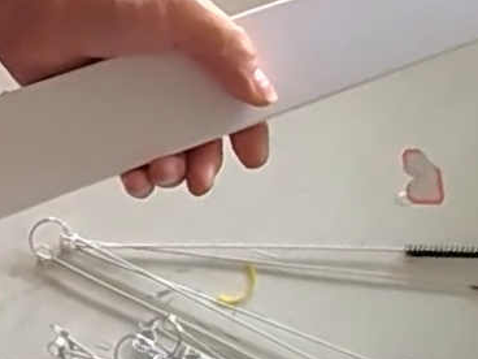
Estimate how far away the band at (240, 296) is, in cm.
47.2
